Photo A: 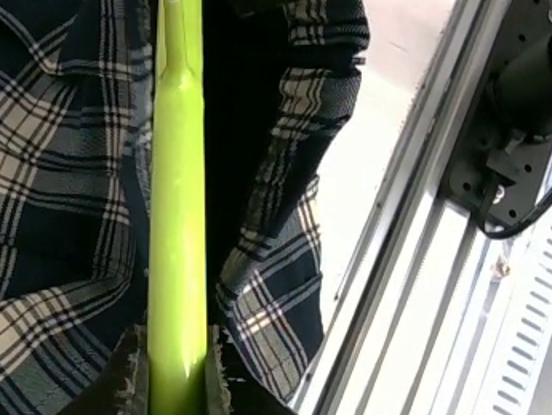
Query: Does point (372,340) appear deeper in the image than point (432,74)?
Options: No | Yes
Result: No
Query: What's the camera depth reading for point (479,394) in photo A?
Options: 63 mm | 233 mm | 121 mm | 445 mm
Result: 445 mm
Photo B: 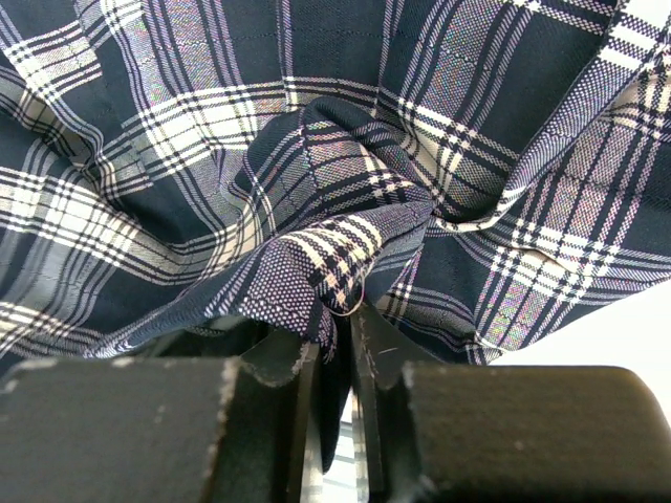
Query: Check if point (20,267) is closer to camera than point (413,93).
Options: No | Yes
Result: No
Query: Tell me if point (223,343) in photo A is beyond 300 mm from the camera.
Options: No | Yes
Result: No
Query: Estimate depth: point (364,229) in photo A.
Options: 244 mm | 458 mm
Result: 458 mm
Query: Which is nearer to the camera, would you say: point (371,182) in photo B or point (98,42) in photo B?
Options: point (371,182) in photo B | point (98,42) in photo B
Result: point (371,182) in photo B
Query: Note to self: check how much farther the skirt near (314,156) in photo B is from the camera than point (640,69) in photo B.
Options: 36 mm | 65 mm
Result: 65 mm
